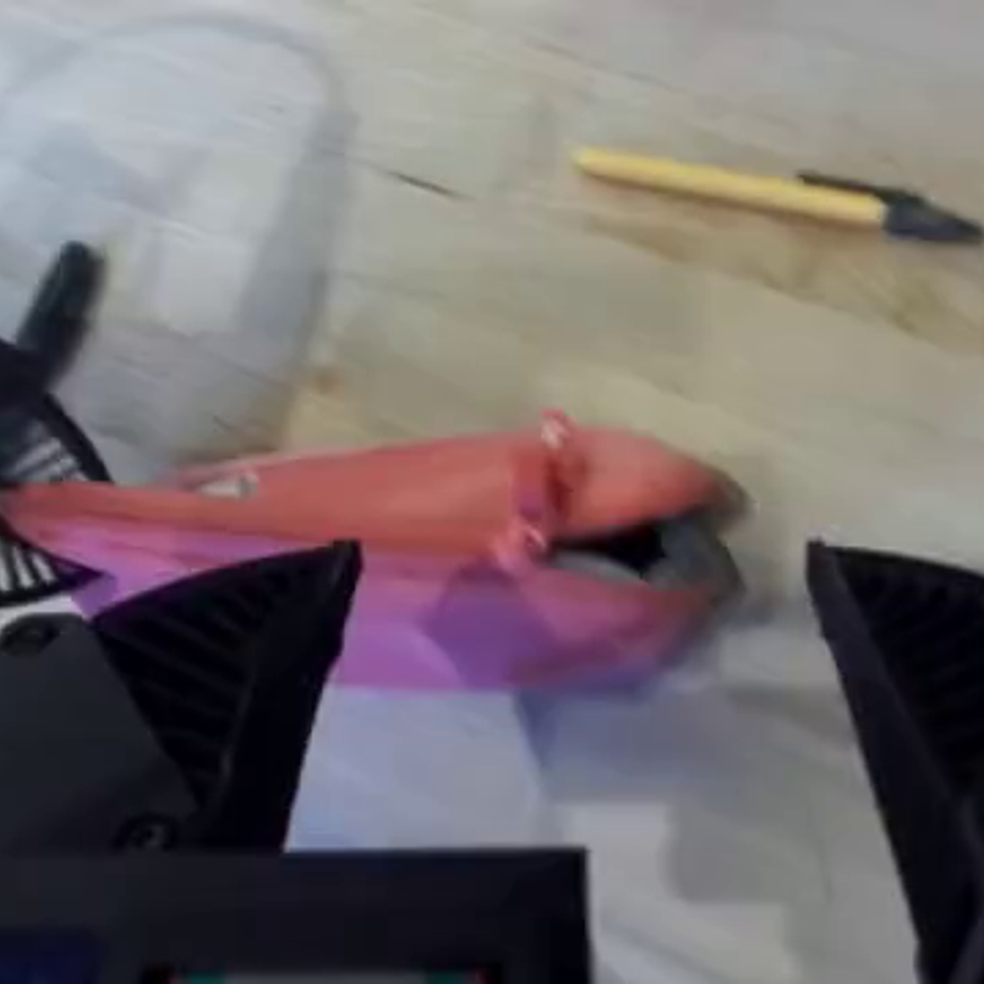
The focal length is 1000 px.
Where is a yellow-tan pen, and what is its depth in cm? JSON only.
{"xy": [815, 195], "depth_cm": 35.1}
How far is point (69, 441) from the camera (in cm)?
31.8
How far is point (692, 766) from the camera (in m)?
0.343
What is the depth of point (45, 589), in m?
0.318
